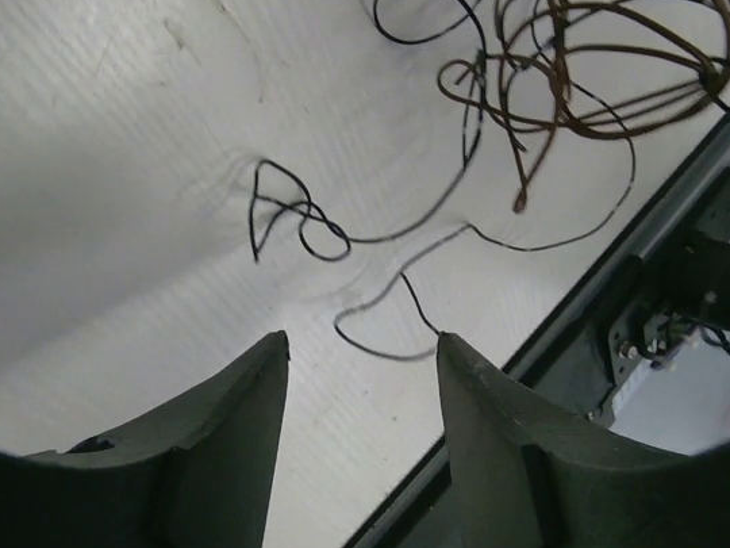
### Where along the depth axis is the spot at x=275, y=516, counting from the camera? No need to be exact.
About 0.23m from the camera.

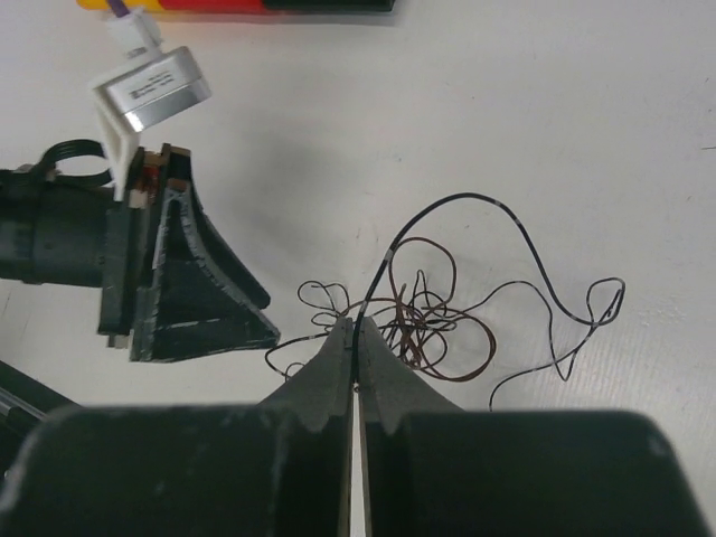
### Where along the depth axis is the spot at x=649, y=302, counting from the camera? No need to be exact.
About 0.28m from the camera.

